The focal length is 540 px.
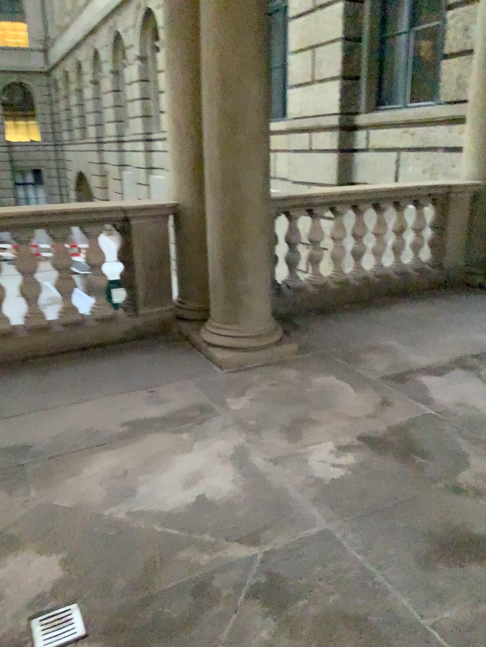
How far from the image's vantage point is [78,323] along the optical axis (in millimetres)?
3781

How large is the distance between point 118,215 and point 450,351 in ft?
8.04

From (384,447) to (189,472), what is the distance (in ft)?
3.01

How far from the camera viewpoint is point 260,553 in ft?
6.16

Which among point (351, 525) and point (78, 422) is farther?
point (78, 422)

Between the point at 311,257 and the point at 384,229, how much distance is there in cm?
80

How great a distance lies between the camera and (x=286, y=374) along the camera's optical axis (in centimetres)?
333

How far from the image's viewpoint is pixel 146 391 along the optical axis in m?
3.14

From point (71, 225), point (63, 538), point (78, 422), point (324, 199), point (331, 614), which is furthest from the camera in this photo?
point (324, 199)

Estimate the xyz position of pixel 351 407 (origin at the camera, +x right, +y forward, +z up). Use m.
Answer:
(0.60, 2.92, -0.49)

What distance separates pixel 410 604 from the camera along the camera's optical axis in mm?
1663

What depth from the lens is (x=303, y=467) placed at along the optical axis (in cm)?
238

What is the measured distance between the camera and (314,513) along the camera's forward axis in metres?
2.08

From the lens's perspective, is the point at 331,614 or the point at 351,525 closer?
the point at 331,614

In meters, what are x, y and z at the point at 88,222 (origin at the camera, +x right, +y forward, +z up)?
(-1.04, 3.66, 0.64)

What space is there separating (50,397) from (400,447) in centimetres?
194

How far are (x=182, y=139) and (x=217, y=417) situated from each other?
1984mm

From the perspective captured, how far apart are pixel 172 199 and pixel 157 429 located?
1.87 meters

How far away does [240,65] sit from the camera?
3043mm

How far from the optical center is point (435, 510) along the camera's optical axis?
207 centimetres

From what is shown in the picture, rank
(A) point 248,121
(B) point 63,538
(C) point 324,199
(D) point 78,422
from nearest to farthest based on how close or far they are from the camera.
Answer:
(B) point 63,538 < (D) point 78,422 < (A) point 248,121 < (C) point 324,199

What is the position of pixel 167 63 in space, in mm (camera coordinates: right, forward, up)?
(-503, 3609, 1704)
